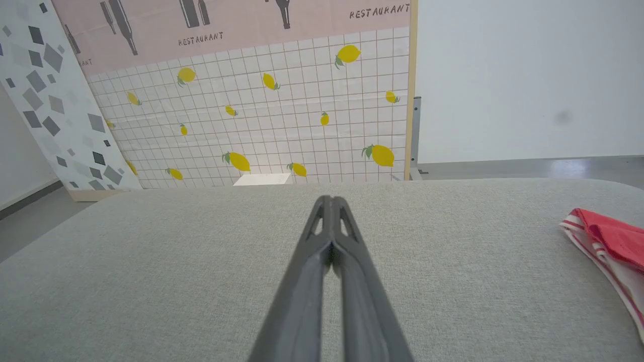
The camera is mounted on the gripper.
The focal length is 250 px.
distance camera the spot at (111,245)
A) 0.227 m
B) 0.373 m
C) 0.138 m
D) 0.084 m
B) 0.373 m
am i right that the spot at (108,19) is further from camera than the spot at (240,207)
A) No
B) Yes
B) Yes
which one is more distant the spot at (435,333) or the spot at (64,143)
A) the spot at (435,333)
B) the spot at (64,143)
B) the spot at (64,143)
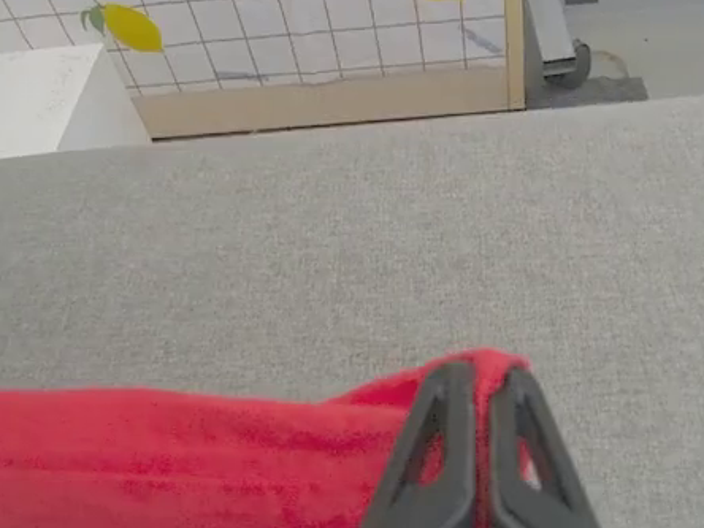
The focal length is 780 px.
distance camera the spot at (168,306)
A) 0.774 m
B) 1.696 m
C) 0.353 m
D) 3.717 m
C) 0.353 m
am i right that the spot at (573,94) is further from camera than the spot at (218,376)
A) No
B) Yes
B) Yes
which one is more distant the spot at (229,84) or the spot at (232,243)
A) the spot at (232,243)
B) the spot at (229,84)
B) the spot at (229,84)
